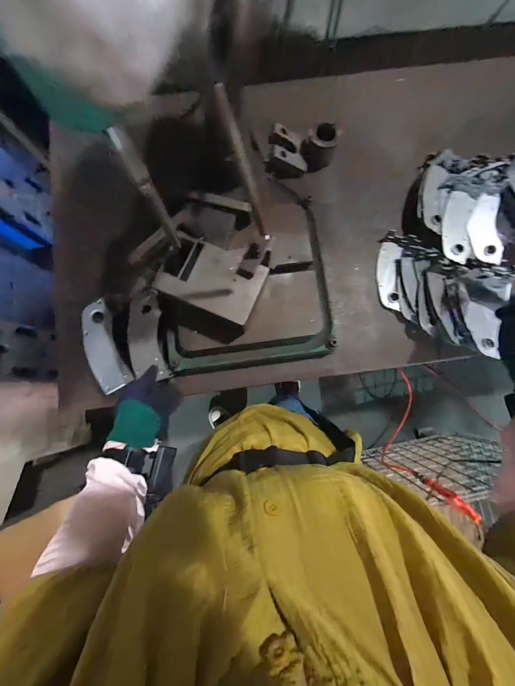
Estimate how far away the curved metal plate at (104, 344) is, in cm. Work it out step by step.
Edges: (89, 304), (117, 391)
True size ≈ 18.0 cm
Size in pixels = √((117 - 89)² + (391 - 304)²) = 91 px
Focal length ≈ 270 px
Depth = focal length · true size / size in pixels = 270 · 18.0 / 91 = 53.4 cm
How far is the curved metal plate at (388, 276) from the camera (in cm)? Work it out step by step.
Edges: (389, 242), (387, 309)
True size ≈ 16.1 cm
Size in pixels = √((389 - 387)² + (309 - 242)²) = 67 px
Depth = focal length · true size / size in pixels = 270 · 16.1 / 67 = 64.9 cm
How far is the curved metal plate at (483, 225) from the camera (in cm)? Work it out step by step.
Edges: (482, 195), (487, 263)
True size ≈ 15.1 cm
Size in pixels = √((487 - 482)² + (263 - 195)²) = 68 px
Depth = focal length · true size / size in pixels = 270 · 15.1 / 68 = 60.0 cm
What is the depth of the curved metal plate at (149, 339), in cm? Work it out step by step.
Edges: (143, 288), (159, 380)
True size ≈ 18.5 cm
Size in pixels = √((159 - 143)² + (380 - 288)²) = 93 px
Depth = focal length · true size / size in pixels = 270 · 18.5 / 93 = 53.7 cm
